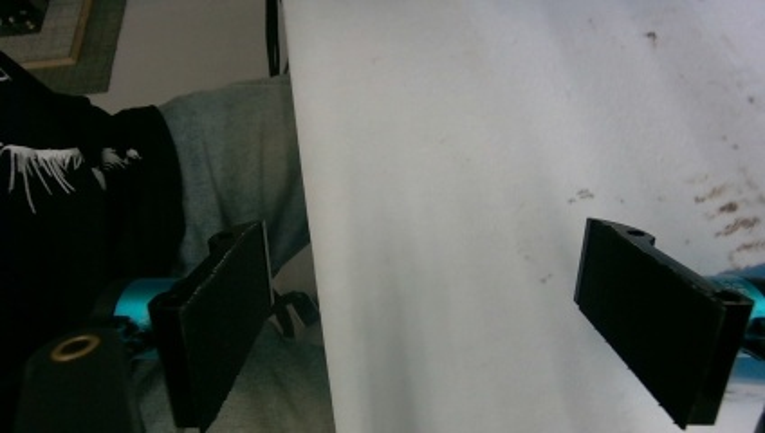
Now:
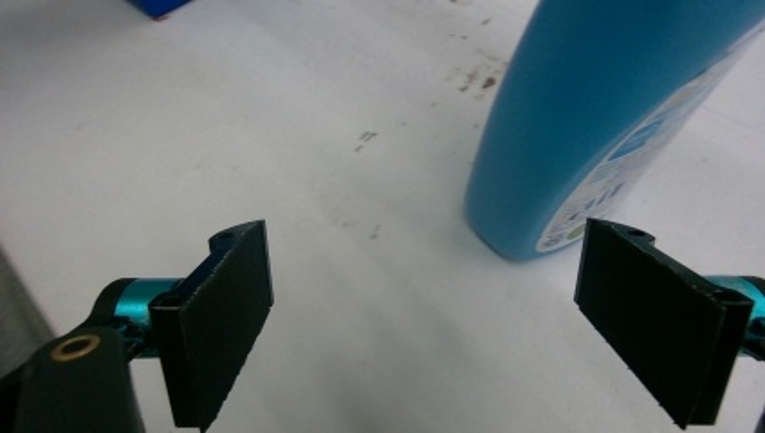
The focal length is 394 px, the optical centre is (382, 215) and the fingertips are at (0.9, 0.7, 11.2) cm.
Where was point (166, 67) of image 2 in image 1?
[454, 38]
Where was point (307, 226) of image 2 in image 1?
[498, 240]
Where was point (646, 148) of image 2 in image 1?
out of view
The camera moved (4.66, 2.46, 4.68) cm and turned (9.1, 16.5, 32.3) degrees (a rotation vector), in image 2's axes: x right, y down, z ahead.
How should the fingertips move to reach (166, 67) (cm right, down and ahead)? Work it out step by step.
Same point in image 1: (454, 38)
Lens distortion: small
Without the rotation = (454, 38) rotated by (-9.1, -16.5, -32.3) degrees = (259, 123)
Disparity in x = 259 − 166 = 93 px
Pixels from centre = 259 − 382 = -123 px
Depth = (focal length × move right − pixels from centre × move ahead) ÷ disparity = (394 × 4.66 − (-123) × 4.68) ÷ 93 = (1836.04 − (-575.64)) ÷ 93 = 2411.68 ÷ 93 = 25.9 cm
Right of the camera ≈ -14.3 cm
Down from the camera ≈ -9.9 cm
Offset = (right, down, depth) − fingertips = (-14.3, -9.9, 25.9) − (0.9, 0.7, 11.2) = (-15.2, -10.6, 14.7) cm
Between the fingers? no
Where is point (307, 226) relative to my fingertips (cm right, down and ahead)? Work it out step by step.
Same point in image 1: (498, 240)
Lens distortion: small
Without the rotation = (498, 240) rotated by (-9.1, -16.5, -32.3) degrees = (400, 265)
Disparity in x = 400 − 307 = 93 px
Pixels from centre = 400 − 382 = 18 px
Depth = (focal length × move right − pixels from centre × move ahead) ÷ disparity = (394 × 4.66 − 18 × 4.68) ÷ 93 = (1836.04 − 84.24) ÷ 93 = 1751.8 ÷ 93 = 18.8 cm
Right of the camera = (x − centre x) × depth ÷ focal length = (307 − 382) × 18.8 ÷ 394 = -3.6 cm
Down from the camera = (y − centre y) × depth ÷ focal length = (226 − 215) × 18.8 ÷ 394 = 0.5 cm
Offset = (right, down, depth) − fingertips = (-3.6, 0.5, 18.8) − (0.9, 0.7, 11.2) = (-4.5, -0.2, 7.6) cm
Between the fingers? no
